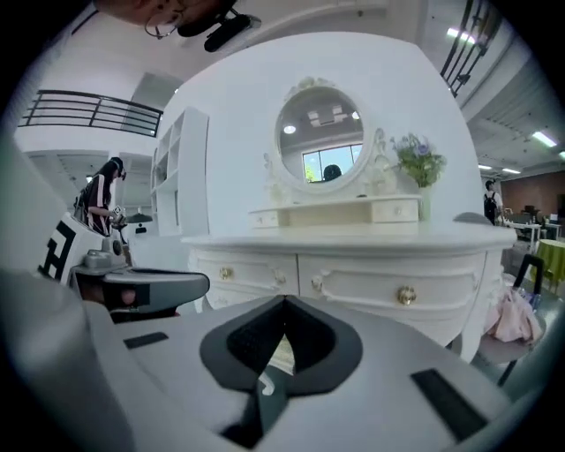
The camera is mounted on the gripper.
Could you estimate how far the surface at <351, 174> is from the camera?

546mm.

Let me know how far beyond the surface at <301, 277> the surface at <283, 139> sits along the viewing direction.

444mm.

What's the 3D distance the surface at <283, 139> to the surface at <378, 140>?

512mm.

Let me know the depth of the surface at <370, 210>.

441mm.

